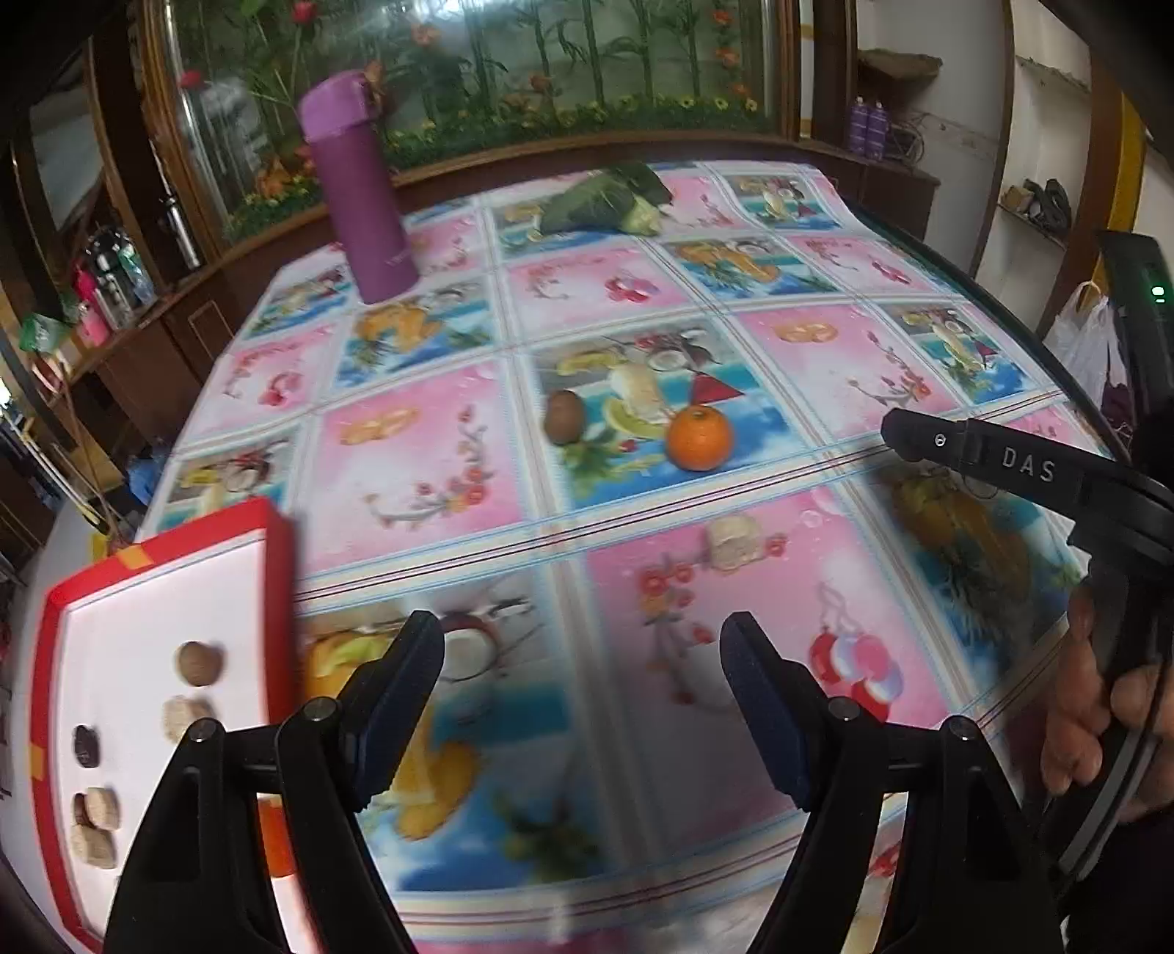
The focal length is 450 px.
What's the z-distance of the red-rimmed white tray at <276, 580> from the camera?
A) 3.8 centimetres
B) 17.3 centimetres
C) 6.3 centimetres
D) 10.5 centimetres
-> B
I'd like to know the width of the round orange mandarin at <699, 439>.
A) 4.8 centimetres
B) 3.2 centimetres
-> B
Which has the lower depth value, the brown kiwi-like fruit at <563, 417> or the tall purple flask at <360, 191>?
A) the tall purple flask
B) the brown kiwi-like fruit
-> B
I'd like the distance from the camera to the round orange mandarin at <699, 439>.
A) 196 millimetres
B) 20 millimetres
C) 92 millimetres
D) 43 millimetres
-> A
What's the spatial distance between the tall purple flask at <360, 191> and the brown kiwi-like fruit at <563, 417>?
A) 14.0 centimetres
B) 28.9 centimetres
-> B
